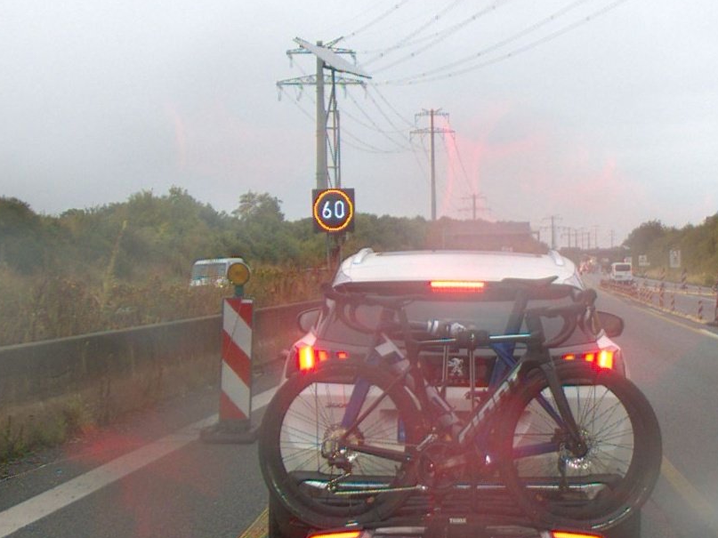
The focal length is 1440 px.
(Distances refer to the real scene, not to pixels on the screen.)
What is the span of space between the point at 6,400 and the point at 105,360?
3064 millimetres

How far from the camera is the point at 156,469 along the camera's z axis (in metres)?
10.8

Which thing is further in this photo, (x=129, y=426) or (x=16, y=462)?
(x=129, y=426)

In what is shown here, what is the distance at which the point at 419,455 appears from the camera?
247 inches

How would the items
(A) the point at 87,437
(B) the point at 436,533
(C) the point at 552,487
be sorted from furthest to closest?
(A) the point at 87,437 > (C) the point at 552,487 > (B) the point at 436,533

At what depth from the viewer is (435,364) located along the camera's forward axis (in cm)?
631

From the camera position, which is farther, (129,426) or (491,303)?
(129,426)

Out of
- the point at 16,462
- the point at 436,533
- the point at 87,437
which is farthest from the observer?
the point at 87,437

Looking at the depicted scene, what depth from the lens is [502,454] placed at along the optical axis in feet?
19.7

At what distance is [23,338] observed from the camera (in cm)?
1277

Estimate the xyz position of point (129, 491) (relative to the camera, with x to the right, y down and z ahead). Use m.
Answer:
(-1.52, 1.42, 9.81)

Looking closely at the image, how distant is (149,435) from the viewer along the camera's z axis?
12982mm

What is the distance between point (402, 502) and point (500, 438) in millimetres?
535

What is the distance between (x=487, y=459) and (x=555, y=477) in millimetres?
749

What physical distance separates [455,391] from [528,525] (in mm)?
817

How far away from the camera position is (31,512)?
907cm

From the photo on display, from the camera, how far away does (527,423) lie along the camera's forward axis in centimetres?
638

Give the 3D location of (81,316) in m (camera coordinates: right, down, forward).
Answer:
(-2.92, 0.48, 15.61)

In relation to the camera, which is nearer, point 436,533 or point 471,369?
point 436,533

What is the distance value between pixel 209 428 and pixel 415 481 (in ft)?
23.8

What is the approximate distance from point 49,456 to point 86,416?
4.56ft

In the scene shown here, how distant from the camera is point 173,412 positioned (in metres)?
14.9

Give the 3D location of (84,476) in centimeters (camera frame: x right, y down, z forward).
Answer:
(-195, 142, 1057)
